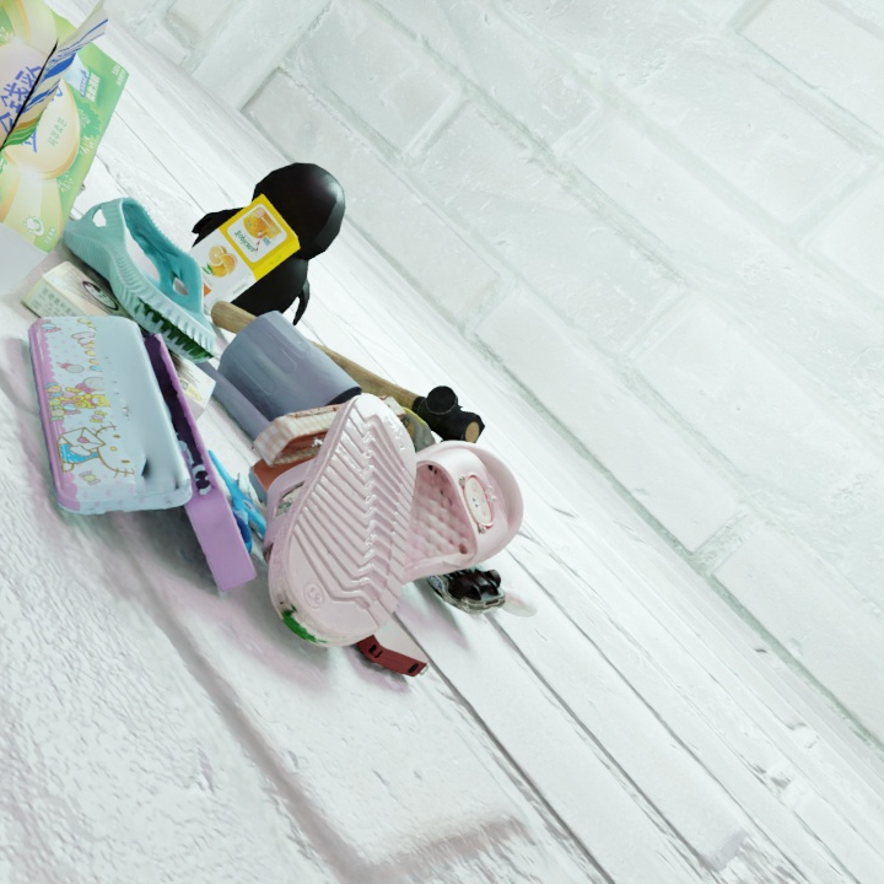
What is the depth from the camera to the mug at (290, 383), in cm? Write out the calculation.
Opposite edges: (245, 312), (345, 401)
True size across the line of sight ≈ 11.6 cm
Size in pixels = sqrt((345 - 245)^2 + (401 - 312)^2) = 134 px
Focal length ≈ 1130 px
Distance from the camera = focal length * true size / size in pixels = 1130 * 11.6 / 134 = 97.8 cm
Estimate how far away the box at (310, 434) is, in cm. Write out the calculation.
Opposite edges: (249, 481), (393, 398)
True size across the line of sight ≈ 12.8 cm
Size in pixels = sqrt((393 - 249)^2 + (481 - 398)^2) = 166 px
Distance from the camera = focal length * true size / size in pixels = 1130 * 12.8 / 166 = 87.1 cm
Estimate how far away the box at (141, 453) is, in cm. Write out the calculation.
Opposite edges: (105, 315), (222, 591)
True size across the line of sight ≈ 18.4 cm
Size in pixels = sqrt((222 - 105)^2 + (591 - 315)^2) = 300 px
Distance from the camera = focal length * true size / size in pixels = 1130 * 18.4 / 300 = 69.3 cm
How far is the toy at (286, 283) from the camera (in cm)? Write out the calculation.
Opposite edges: (196, 243), (315, 164)
True size across the line of sight ≈ 15.6 cm
Size in pixels = sqrt((315 - 196)^2 + (243 - 164)^2) = 143 px
Distance from the camera = focal length * true size / size in pixels = 1130 * 15.6 / 143 = 123.3 cm
